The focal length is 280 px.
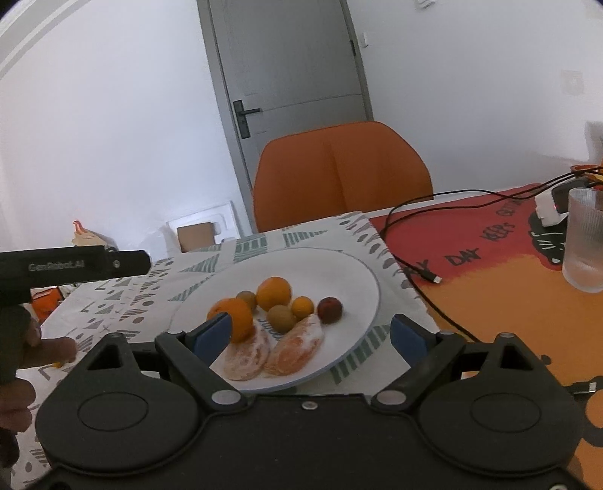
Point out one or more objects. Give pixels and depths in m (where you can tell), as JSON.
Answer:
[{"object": "round white plate", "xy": [354, 275], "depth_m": 0.280}, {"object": "dark red plum-like fruit", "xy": [329, 310], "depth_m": 0.256}, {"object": "black cable", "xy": [422, 271]}, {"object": "smaller orange fruit", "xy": [302, 307], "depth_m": 0.264}, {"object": "ribbed clear glass", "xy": [586, 241]}]

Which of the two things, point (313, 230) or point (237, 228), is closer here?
point (313, 230)

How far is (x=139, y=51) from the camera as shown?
1.187m

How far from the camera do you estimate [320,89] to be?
146.9 cm

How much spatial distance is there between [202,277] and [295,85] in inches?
56.65

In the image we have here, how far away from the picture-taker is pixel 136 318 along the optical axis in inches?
12.93

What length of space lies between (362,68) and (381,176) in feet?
3.721

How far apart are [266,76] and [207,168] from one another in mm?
654

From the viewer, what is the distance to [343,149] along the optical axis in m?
0.748

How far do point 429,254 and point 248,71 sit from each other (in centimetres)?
154.4

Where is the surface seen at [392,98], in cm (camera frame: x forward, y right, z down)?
(123.8, 41.6, -76.5)

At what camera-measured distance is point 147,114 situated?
1.375 metres

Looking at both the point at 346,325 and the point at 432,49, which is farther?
the point at 432,49

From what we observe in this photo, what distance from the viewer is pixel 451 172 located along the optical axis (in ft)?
3.156

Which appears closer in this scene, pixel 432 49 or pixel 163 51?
pixel 432 49

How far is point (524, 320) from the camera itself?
206 millimetres

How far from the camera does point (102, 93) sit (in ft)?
4.095

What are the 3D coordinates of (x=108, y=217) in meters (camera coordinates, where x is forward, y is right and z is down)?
(1.582, -1.398, -0.223)
